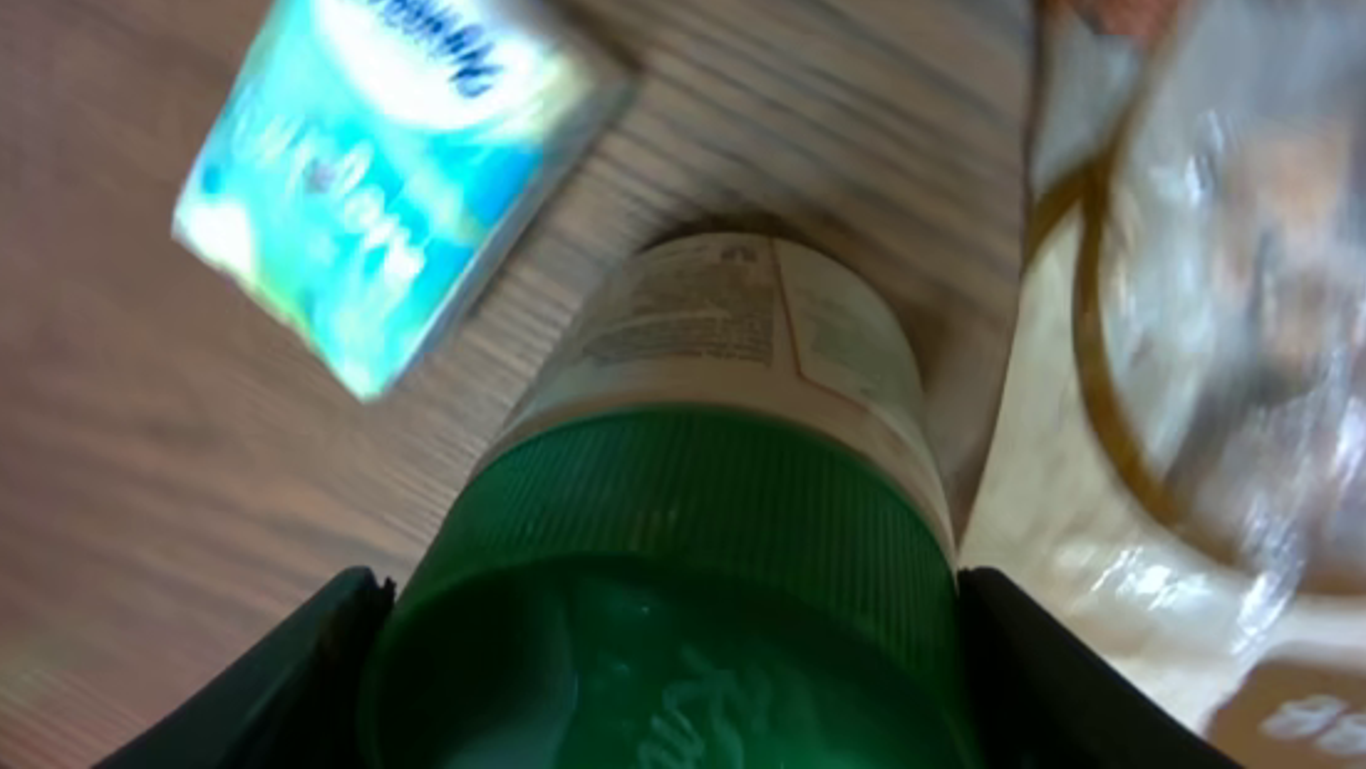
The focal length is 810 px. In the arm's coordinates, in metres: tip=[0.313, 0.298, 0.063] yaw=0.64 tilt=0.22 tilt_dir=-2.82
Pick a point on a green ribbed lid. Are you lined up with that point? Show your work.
Green ribbed lid: at (705, 494)
Going straight down, the gripper lands at: (771, 374)
Offset right in the image ~ 0.004 m
Offset up in the image ~ 0.024 m, ignoring height (the point only appears below the landing spot because of the viewpoint)
Image right, in the arm's axes = (cos(yaw), sin(yaw)) = (cos(0.64), sin(0.64)) = (0.802, 0.597)
Image up, in the arm's axes = (-sin(yaw), cos(yaw)) = (-0.597, 0.802)
Move = offset right * image right + offset up * image up = 0.004 * (0.802, 0.597) + 0.024 * (-0.597, 0.802) = (-0.011, 0.022) m
New position = tip + move = (0.313, 0.298) + (-0.011, 0.022) = (0.302, 0.320) m
Length of the move = sqrt((-0.011)**2 + 0.022**2) = 0.025 m
Lined up (within 0.02 m)? 0.025 >= 0.02, so no
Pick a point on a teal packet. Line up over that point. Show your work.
Teal packet: at (422, 100)
Going straight down, the gripper lands at: (771, 374)
Offset right in the image ~ -0.052 m
Offset up in the image ~ 0.054 m
Image right, in the arm's axes = (cos(yaw), sin(yaw)) = (cos(0.64), sin(0.64)) = (0.802, 0.597)
Image up, in the arm's axes = (-sin(yaw), cos(yaw)) = (-0.597, 0.802)
Move = offset right * image right + offset up * image up = -0.052 * (0.802, 0.597) + 0.054 * (-0.597, 0.802) = (-0.074, 0.012) m
New position = tip + move = (0.313, 0.298) + (-0.074, 0.012) = (0.239, 0.310) m
Length of the move = sqrt((-0.074)**2 + 0.012**2) = 0.075 m
Lined up before the move (within 0.02 m)? 0.075 >= 0.02, so no
